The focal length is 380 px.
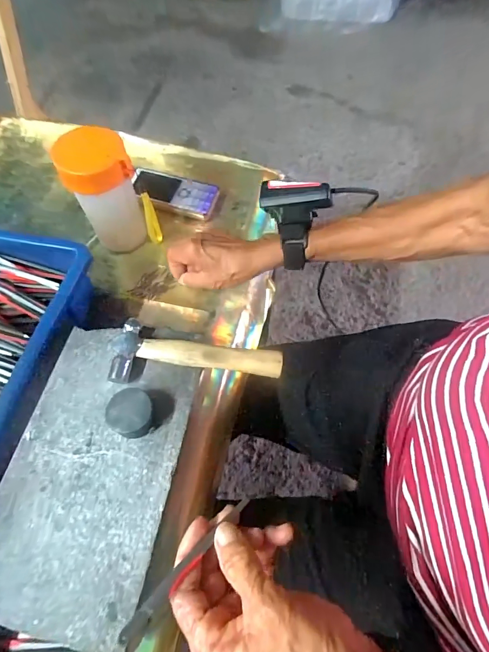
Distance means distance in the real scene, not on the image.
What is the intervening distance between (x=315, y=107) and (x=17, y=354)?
1.588 metres

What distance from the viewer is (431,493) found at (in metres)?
0.283

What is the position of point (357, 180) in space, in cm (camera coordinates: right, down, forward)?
(39.6, -51.2, 132.0)

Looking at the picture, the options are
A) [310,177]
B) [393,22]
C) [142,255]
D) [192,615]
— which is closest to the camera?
[192,615]

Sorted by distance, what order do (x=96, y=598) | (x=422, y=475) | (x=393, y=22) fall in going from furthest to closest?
1. (x=393, y=22)
2. (x=422, y=475)
3. (x=96, y=598)

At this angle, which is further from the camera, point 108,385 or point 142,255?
point 142,255

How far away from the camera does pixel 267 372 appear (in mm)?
336

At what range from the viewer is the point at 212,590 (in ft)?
0.741

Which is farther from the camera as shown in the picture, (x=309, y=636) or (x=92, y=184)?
(x=92, y=184)

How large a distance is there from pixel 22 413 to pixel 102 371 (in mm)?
81

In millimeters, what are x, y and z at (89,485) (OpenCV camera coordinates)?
(-122, 126, 297)

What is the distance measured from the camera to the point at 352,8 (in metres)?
1.763

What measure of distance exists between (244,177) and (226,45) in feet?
4.546

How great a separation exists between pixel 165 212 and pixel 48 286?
0.183m

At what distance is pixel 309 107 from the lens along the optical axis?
1.532m

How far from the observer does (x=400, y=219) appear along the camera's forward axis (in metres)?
0.348

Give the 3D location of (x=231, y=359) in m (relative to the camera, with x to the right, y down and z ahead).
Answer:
(-0.012, 0.030, 0.337)

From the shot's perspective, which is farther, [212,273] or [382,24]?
[382,24]

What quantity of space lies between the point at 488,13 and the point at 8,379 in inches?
102.00

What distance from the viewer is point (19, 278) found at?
401 millimetres

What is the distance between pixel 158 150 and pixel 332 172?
0.928m

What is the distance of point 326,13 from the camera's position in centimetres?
175.3

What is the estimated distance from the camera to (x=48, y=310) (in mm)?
374
